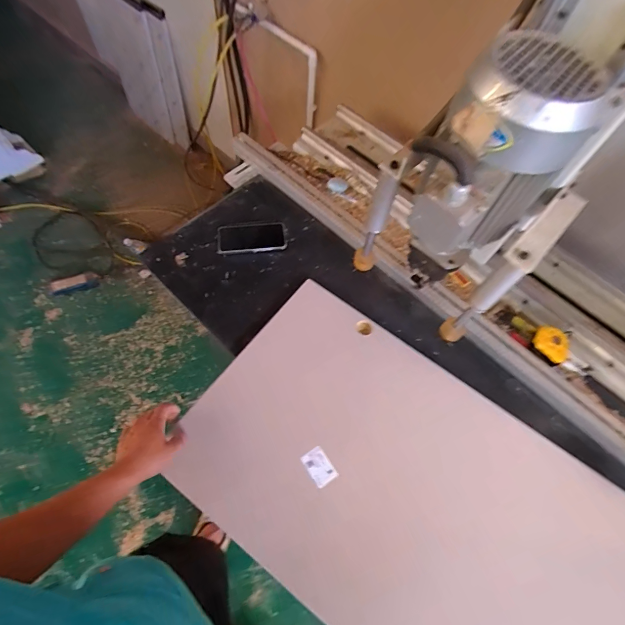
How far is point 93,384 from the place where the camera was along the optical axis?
147.1cm

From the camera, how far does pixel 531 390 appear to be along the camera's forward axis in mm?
759

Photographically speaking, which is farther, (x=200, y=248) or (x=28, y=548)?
(x=200, y=248)

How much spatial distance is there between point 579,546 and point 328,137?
106.7 centimetres

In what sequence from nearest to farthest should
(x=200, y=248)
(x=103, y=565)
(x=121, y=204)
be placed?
(x=103, y=565) → (x=200, y=248) → (x=121, y=204)

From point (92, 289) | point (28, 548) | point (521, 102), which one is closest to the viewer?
point (521, 102)

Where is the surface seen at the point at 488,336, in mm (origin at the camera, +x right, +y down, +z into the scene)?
(364, 50, 778)

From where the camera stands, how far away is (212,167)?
199.1 centimetres

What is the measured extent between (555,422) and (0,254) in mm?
2126

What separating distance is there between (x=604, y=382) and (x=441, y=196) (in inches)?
23.52

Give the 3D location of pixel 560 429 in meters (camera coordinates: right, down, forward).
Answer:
(0.487, 0.229, 0.738)

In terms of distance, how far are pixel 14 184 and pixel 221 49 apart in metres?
1.308

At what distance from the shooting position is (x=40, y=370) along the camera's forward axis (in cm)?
147.2

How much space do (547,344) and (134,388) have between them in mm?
1407

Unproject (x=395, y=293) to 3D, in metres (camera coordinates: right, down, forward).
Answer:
(0.191, -0.045, 0.863)

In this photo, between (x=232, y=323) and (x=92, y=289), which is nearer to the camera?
(x=232, y=323)

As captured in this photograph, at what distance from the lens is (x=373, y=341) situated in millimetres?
776

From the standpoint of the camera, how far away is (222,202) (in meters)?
0.917

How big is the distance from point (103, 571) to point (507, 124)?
0.742m

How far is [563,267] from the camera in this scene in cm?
87.0

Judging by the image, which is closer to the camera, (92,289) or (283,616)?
(283,616)

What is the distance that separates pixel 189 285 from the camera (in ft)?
2.678

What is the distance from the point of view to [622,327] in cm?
84.4
